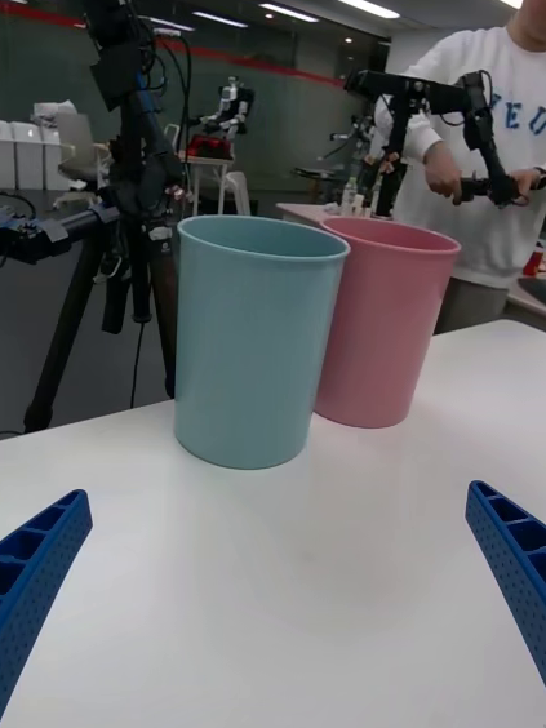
What's the distance from my viewpoint to the spot at <16, 8>?
Options: 389.3 cm | 178.9 cm
Answer:
389.3 cm
Which is closer to the camera if you compare the spot at <338, 106> and the spot at <479, 137>?
Options: the spot at <338, 106> | the spot at <479, 137>
Answer:
the spot at <479, 137>
distance camera the spot at <12, 89>
Options: 406.6 cm | 40.6 cm | 188.6 cm | 87.5 cm
Answer:
406.6 cm
Could you tell me how far apart the spot at <87, 589> and the spot at <12, 89> really are?
Options: 482.9 cm | 880.8 cm | 264.7 cm | 1606.6 cm
Answer:
482.9 cm
Report the depth value at the spot at <87, 589>.
Options: 19.2 cm | 10.6 cm | 34.7 cm | 5.8 cm
Answer:
34.7 cm
